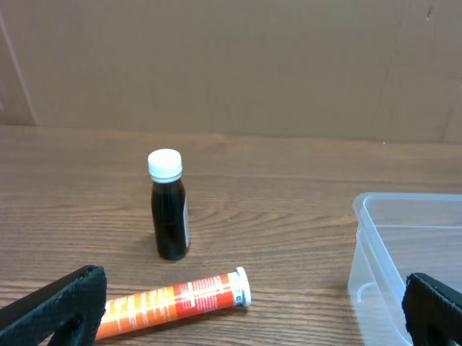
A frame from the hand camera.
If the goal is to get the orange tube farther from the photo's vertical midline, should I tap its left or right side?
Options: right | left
right
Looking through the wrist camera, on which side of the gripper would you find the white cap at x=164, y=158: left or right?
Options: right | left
left
